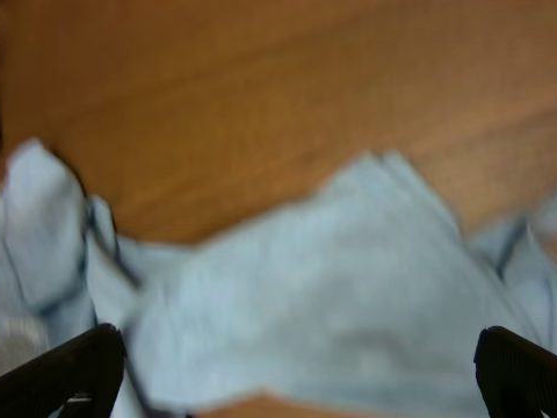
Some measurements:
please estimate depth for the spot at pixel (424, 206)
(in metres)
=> The camera is 0.230 metres from the spot at pixel (424, 206).
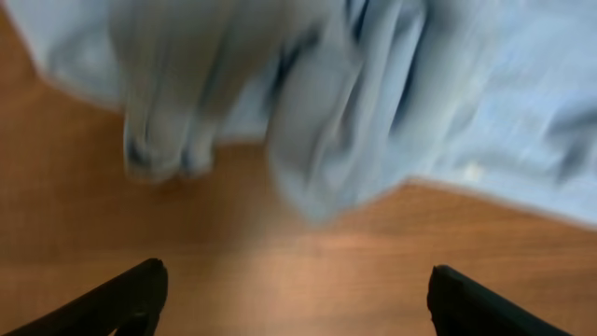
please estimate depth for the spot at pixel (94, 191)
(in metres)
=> The camera is 0.175 metres from the spot at pixel (94, 191).
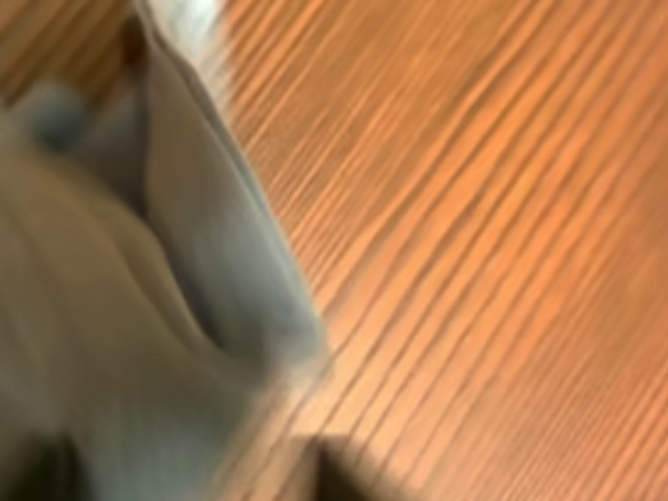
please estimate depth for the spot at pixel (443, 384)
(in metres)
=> The camera is 0.300 metres from the spot at pixel (443, 384).
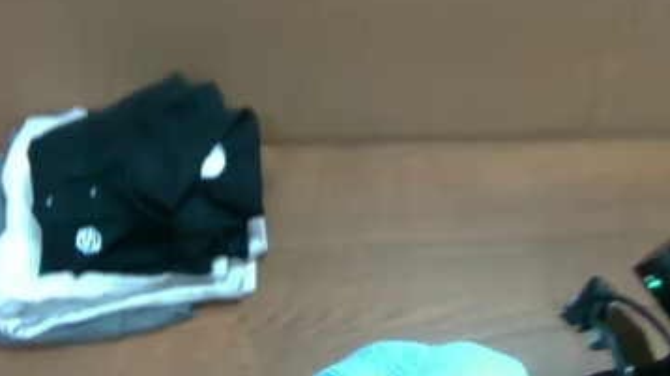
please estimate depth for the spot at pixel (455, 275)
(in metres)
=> The camera is 0.704 metres from the spot at pixel (455, 275).
